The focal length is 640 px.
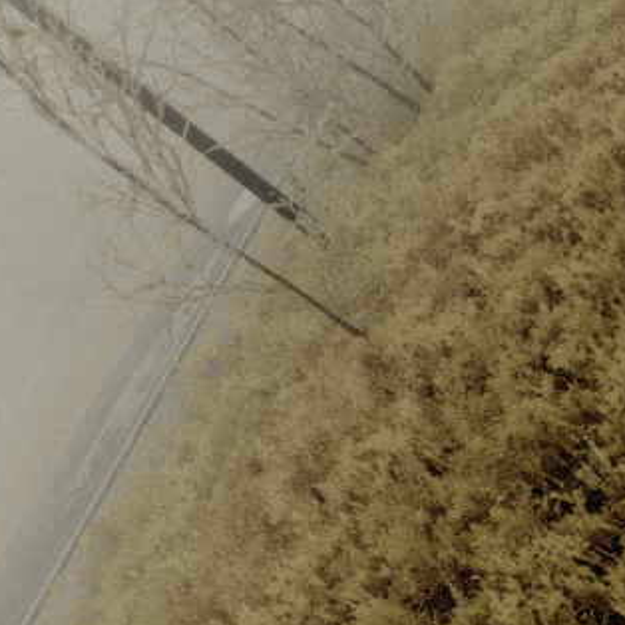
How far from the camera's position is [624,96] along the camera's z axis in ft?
21.4

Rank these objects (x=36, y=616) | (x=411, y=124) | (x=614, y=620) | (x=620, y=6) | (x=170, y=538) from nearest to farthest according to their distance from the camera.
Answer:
(x=614, y=620) → (x=620, y=6) → (x=170, y=538) → (x=411, y=124) → (x=36, y=616)

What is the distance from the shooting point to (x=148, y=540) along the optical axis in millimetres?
9151

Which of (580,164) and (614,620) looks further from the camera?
(580,164)

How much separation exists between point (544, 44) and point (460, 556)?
694 cm

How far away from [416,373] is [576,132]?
313 centimetres

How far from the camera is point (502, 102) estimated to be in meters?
8.62

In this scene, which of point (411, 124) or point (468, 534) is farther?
point (411, 124)

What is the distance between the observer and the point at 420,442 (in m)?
6.14

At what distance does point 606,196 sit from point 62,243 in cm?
3321

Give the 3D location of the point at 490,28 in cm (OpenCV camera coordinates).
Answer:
(272, -447, 1070)

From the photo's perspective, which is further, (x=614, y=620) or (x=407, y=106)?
(x=407, y=106)

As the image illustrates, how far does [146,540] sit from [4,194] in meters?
26.8

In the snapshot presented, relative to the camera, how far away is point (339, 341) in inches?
326

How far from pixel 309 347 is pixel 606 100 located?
4727mm

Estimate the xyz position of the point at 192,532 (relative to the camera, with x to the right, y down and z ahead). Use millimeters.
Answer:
(-1645, 2943, 8270)

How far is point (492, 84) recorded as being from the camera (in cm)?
934

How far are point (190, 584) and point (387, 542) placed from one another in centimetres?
411

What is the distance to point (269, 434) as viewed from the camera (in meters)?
8.48

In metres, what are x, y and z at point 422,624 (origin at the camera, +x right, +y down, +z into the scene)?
(0.83, 2.47, 5.12)

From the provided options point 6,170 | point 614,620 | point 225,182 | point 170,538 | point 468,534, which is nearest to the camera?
point 614,620

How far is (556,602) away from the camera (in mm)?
4015
